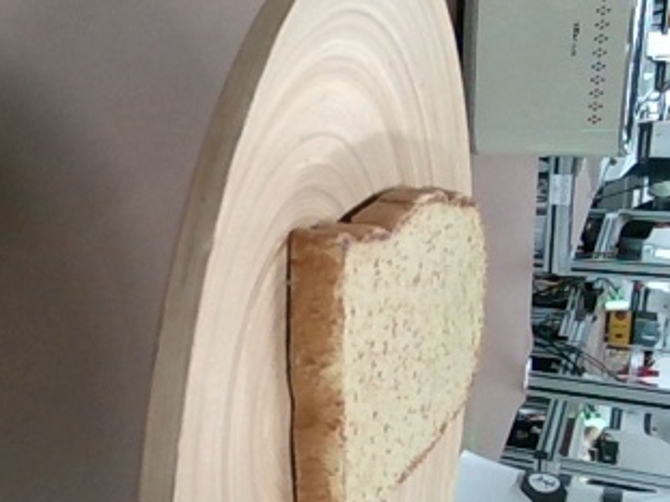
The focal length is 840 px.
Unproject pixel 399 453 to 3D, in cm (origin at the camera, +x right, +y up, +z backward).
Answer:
(2.2, -7.1, -29.3)

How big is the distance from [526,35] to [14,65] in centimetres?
71.3

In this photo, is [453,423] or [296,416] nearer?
[296,416]

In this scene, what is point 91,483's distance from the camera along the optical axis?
1.193 ft

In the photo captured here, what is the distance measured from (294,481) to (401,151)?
4.89 inches

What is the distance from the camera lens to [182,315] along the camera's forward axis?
15.2cm

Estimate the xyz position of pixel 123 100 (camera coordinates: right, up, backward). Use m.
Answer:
(-0.095, 0.068, -0.372)

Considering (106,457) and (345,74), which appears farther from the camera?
(106,457)

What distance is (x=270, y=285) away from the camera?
0.756 ft

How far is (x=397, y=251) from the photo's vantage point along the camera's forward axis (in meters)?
0.27

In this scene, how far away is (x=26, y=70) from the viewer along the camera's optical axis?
1.017ft

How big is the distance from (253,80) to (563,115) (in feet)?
2.63

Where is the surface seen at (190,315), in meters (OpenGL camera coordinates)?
(-0.027, -0.012, -0.152)

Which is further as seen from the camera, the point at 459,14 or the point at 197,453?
the point at 459,14

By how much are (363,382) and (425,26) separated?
127 millimetres

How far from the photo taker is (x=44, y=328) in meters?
0.33

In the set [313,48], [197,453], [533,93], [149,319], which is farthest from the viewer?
[533,93]

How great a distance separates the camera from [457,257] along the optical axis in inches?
13.08

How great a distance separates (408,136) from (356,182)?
4.4cm

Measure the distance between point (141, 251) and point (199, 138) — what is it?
7.7cm

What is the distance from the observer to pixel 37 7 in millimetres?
314

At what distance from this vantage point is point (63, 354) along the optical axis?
1.115 feet

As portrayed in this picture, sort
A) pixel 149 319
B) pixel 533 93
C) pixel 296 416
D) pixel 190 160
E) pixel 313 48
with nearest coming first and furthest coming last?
pixel 313 48, pixel 296 416, pixel 149 319, pixel 190 160, pixel 533 93
